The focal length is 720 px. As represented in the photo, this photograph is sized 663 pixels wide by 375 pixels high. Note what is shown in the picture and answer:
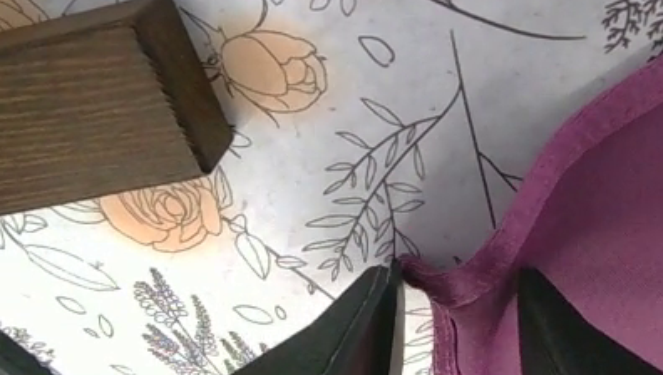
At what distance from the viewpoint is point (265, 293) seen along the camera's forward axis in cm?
16.3

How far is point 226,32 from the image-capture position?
0.131 meters

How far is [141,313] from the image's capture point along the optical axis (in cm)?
17.4

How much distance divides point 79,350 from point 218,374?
0.033 m

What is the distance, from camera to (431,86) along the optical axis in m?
0.128

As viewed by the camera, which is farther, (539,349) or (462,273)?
(462,273)

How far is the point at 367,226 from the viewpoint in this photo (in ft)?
0.483

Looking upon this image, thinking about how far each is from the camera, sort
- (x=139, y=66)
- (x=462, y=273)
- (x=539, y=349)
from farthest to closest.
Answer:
(x=462, y=273)
(x=139, y=66)
(x=539, y=349)

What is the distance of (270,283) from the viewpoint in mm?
161

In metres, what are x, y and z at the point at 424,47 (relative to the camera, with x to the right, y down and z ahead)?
(0.016, -0.024, 0.124)

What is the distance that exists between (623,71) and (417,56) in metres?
0.036

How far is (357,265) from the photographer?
0.502 ft

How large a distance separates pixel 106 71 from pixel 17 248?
0.064m

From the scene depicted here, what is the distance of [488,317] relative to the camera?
0.148m

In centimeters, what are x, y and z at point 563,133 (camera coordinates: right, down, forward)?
(4.2, -1.0, 12.5)

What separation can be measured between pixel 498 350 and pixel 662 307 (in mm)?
37

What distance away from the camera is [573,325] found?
101 mm

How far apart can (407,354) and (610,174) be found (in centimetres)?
6.4

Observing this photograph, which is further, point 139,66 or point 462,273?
point 462,273

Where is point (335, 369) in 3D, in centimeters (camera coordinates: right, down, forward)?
(0.1, 2.2, 9.0)

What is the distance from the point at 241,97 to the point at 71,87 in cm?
2.8

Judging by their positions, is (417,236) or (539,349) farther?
(417,236)

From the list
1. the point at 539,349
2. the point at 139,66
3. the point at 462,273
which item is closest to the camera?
the point at 539,349
